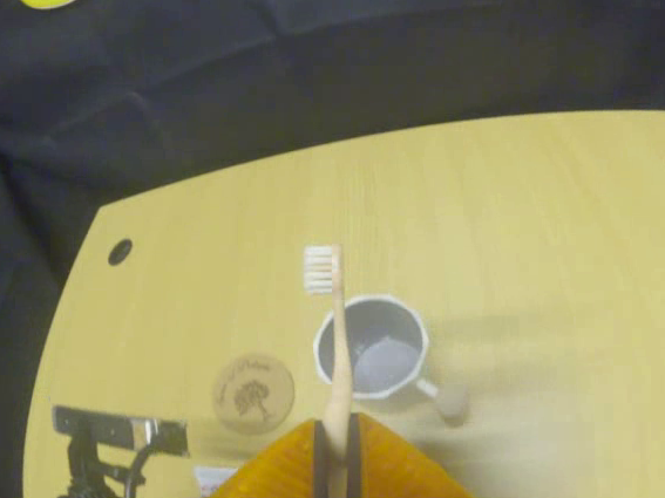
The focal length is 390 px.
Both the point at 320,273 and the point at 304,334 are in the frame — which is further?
the point at 304,334

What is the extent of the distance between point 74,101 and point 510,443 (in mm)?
865

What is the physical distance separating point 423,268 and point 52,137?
787mm

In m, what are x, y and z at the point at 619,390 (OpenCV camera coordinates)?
(0.263, 0.141, 0.245)

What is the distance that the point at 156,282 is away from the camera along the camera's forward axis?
1.654 ft

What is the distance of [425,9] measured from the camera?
38.8 cm

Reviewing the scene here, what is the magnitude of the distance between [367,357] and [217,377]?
177mm

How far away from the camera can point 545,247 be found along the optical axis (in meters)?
0.364

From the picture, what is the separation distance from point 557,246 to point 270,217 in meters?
0.372

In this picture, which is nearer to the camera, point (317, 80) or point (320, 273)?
point (320, 273)

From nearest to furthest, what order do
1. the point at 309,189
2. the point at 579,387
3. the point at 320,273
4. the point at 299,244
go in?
the point at 320,273, the point at 579,387, the point at 299,244, the point at 309,189

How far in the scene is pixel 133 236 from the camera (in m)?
0.600

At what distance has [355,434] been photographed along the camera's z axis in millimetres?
126

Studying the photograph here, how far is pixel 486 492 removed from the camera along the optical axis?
0.235m

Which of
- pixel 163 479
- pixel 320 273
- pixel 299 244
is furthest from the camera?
pixel 299 244

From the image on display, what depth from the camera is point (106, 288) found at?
1.754ft

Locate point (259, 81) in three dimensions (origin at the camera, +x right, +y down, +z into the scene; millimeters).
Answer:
(-109, -289, 510)

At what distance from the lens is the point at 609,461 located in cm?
21.0

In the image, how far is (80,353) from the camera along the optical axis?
0.464 m

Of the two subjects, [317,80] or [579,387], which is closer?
[579,387]

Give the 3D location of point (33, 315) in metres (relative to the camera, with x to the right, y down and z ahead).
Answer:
(-0.749, 0.174, 0.706)

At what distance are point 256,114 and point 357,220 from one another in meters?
0.273

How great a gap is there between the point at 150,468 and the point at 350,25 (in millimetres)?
675
